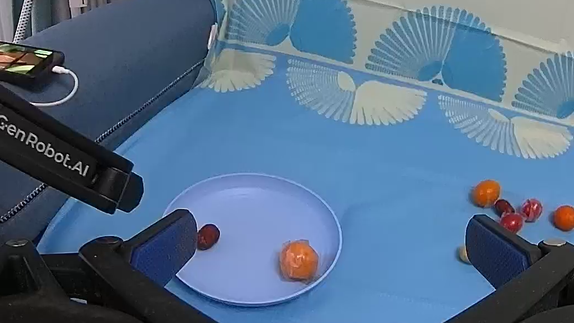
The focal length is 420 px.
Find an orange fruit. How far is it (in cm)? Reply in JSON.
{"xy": [484, 195], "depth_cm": 53.6}
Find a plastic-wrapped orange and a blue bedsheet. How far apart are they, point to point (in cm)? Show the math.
Plastic-wrapped orange: at (300, 260), depth: about 39.7 cm
Blue bedsheet: at (395, 185), depth: about 57.5 cm
Gap in the image plane: about 13.0 cm
Depth gap = 57.5 - 39.7 = 17.8 cm
Total distance = sqrt(gap in the image plane^2 + depth gap^2) = sqrt(13.0^2 + 17.8^2) = 22.0 cm
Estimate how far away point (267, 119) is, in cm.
69.5
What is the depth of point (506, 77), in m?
0.770
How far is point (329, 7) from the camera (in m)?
0.792
